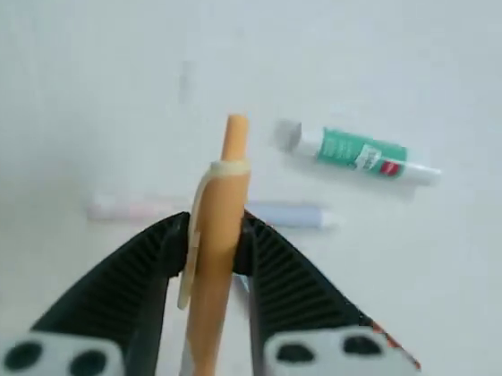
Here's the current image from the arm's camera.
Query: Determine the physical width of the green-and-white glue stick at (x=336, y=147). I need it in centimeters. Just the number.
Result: 2.1
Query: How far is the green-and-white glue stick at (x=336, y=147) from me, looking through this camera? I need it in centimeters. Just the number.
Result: 24.4
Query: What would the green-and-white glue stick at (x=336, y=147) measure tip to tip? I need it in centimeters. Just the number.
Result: 10.9
